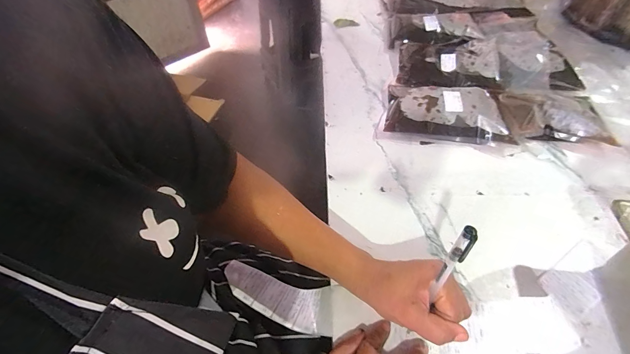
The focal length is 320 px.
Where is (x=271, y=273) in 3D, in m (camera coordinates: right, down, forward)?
(-0.056, 0.125, 0.416)

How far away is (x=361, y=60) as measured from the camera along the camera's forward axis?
25.56 inches

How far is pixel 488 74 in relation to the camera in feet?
1.84

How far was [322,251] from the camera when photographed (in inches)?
13.08

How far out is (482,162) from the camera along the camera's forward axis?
477mm

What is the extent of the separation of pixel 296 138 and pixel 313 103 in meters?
0.24

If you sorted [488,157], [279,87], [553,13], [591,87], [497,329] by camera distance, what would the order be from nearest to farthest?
[497,329] < [488,157] < [591,87] < [553,13] < [279,87]

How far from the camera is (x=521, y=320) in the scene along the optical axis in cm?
29.9

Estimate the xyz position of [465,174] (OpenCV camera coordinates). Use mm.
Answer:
(217, -3, 460)

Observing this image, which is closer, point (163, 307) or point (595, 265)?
point (163, 307)

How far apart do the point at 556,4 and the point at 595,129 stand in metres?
0.42

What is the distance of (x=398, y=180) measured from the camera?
0.46m

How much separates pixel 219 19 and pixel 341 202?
2.25m

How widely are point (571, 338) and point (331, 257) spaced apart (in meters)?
0.23

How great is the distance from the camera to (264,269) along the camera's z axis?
418mm

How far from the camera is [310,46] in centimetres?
143.9

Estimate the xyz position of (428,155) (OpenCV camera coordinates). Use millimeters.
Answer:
(171, -32, 483)

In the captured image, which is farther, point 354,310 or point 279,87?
point 279,87

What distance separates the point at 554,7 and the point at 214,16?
213.8 centimetres

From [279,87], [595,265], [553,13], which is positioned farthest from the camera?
[279,87]

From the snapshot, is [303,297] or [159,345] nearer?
[159,345]

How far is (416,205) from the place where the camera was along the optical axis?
1.402 feet

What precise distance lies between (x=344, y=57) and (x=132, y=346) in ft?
2.02
